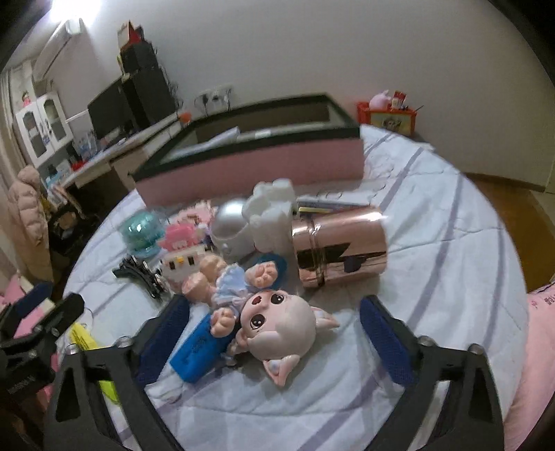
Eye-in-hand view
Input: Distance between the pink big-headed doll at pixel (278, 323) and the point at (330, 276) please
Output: 0.041 m
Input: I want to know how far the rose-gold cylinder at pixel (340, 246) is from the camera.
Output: 0.109 m
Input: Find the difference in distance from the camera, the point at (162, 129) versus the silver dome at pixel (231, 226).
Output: 0.843 m
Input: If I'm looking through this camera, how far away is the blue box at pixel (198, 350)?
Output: 0.106 m
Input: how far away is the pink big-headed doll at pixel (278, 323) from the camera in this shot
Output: 0.092 m
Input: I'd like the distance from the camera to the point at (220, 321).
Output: 0.091 m
